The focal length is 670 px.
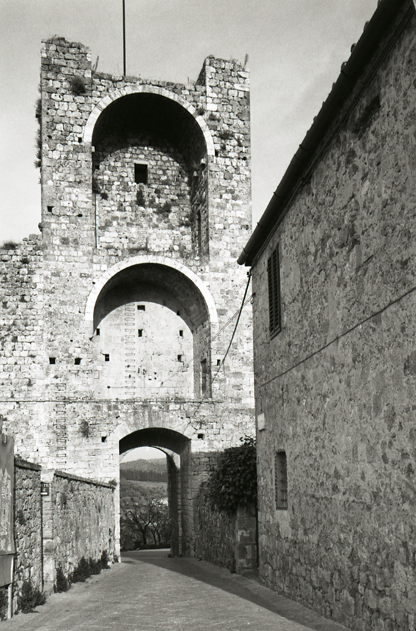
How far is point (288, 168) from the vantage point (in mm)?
8656

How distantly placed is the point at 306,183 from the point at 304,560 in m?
4.83

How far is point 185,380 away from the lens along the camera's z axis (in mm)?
23234

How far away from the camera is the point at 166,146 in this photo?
80.8 ft

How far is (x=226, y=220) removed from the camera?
74.0ft

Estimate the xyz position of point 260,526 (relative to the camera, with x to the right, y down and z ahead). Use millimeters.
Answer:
(881, 3538, 11234)

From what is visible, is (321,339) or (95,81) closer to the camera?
(321,339)

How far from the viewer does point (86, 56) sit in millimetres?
22391

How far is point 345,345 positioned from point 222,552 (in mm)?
9374

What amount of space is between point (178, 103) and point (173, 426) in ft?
35.8

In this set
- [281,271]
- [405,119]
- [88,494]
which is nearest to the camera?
[405,119]

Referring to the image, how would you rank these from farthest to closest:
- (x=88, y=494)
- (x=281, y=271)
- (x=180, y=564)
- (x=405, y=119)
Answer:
(x=180, y=564) → (x=88, y=494) → (x=281, y=271) → (x=405, y=119)

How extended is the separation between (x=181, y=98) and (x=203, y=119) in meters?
1.04

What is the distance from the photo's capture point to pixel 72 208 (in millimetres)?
21406

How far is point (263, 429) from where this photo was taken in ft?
36.1

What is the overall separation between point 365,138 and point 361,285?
1.44 m

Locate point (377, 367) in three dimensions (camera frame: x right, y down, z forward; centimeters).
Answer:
(160, 49, 631)

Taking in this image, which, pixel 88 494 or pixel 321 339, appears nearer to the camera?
pixel 321 339

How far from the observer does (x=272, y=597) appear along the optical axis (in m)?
9.58

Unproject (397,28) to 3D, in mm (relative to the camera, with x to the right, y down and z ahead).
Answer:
(1617, -2451, 5723)

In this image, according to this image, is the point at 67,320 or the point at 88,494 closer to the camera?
the point at 88,494

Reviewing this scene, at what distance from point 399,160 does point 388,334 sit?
1543 mm

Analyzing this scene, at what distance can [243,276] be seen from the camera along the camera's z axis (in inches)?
883
